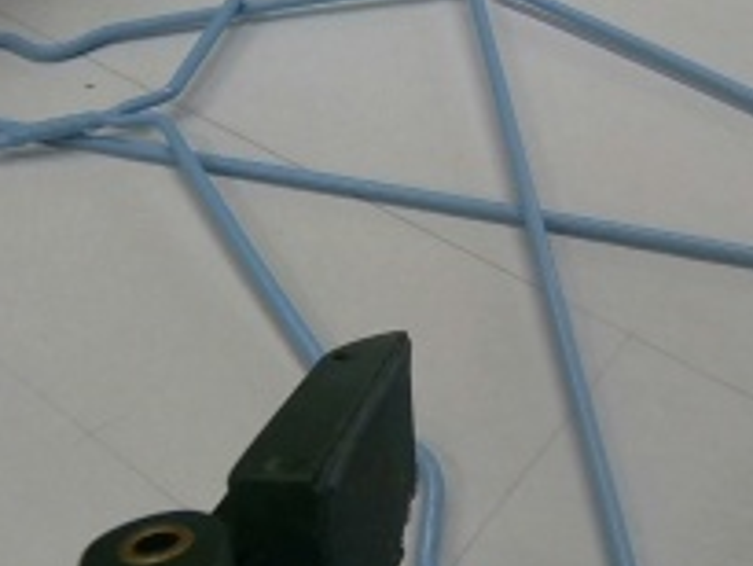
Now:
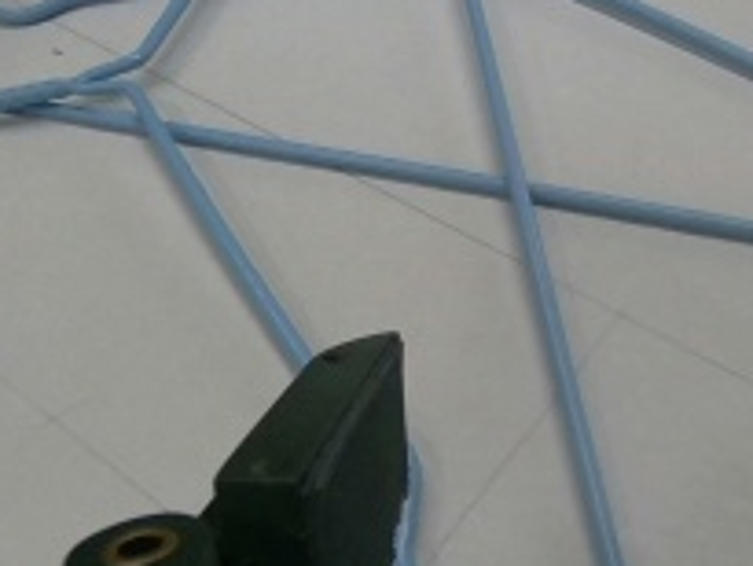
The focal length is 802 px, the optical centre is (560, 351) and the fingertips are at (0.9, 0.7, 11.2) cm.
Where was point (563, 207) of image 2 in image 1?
[575, 234]
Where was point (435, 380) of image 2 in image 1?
[454, 396]
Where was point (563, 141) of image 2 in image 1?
[574, 171]
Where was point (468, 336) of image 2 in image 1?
[485, 354]
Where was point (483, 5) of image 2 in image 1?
[496, 41]
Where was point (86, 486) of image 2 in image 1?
[123, 498]
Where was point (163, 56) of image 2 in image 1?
[191, 90]
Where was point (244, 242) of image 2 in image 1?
[271, 266]
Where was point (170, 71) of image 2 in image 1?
[198, 104]
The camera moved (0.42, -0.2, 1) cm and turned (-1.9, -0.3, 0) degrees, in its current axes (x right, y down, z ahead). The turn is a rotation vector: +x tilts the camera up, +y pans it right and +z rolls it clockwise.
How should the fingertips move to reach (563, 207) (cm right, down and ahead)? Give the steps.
In image 1: (575, 234)
Lens distortion: small
Without the rotation = (575, 234) rotated by (1.9, 0.3, 0) degrees = (579, 207)
Disparity in x = 579 - 563 = 16 px
Pixels from centre = 579 - 560 = 19 px
Depth = (focal length * move right - pixels from centre * move ahead) / disparity = (802 * 0.42 - 19 * 1) / 16 = (336.84 - 19) / 16 = 317.84 / 16 = 19.9 cm
Right of the camera = (x - centre x) * depth / focal length = (563 - 560) * 19.9 / 802 = 0.1 cm
Down from the camera = (y - centre y) * depth / focal length = (207 - 351) * 19.9 / 802 = -3.6 cm
From the fingertips = (right, down, depth) - fingertips = (0.1, -3.6, 19.9) - (0.9, 0.7, 11.2) = (-0.8, -4.3, 8.7) cm
Is that point where the fingertips would close? no
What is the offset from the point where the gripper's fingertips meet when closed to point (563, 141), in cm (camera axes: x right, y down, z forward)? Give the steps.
In image 1: (574, 171)
Lens distortion: small
Without the rotation = (574, 171) rotated by (1.9, 0.3, 0) degrees = (578, 143)
Disparity in x = 578 - 563 = 15 px
Pixels from centre = 578 - 560 = 18 px
Depth = (focal length * move right - pixels from centre * move ahead) / disparity = (802 * 0.42 - 18 * 1) / 15 = (336.84 - 18) / 15 = 318.84 / 15 = 21.3 cm
Right of the camera = (x - centre x) * depth / focal length = (563 - 560) * 21.3 / 802 = 0.1 cm
Down from the camera = (y - centre y) * depth / focal length = (141 - 351) * 21.3 / 802 = -5.6 cm
From the fingertips = (right, down, depth) - fingertips = (0.1, -5.6, 21.3) - (0.9, 0.7, 11.2) = (-0.8, -6.3, 10.1) cm
Is that point where the fingertips would close? no
